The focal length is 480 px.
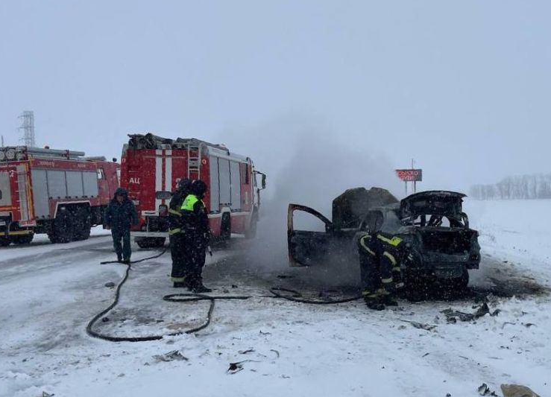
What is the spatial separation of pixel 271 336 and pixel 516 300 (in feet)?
13.2

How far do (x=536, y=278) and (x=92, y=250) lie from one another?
1125cm

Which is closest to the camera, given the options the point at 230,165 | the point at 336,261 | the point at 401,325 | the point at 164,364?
the point at 164,364

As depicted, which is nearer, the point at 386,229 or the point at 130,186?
the point at 386,229

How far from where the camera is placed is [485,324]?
19.6 ft

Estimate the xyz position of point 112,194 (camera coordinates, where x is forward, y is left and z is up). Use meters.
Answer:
(19.07, 6.40, 0.15)

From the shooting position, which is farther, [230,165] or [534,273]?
[230,165]

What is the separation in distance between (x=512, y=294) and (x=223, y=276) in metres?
5.18

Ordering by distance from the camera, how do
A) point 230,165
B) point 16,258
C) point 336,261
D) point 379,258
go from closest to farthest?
point 379,258 < point 336,261 < point 16,258 < point 230,165

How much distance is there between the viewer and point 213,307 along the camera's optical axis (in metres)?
6.54

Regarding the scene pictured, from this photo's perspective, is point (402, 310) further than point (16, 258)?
No

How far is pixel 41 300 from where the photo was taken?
7.31 m

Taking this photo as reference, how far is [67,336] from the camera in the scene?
5.51 m

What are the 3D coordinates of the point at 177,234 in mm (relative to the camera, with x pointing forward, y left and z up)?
(7996, 1607, -601)

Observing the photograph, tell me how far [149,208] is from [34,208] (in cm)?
484

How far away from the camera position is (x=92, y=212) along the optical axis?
59.3ft

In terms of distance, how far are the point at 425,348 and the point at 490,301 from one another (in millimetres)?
2490

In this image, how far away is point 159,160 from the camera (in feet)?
42.1

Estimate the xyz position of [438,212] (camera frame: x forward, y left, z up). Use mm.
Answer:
(8633, -2920, -253)

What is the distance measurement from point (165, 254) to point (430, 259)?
749 cm

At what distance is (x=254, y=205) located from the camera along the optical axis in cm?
1728

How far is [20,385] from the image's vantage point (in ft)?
13.6

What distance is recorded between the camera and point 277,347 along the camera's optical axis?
496 centimetres
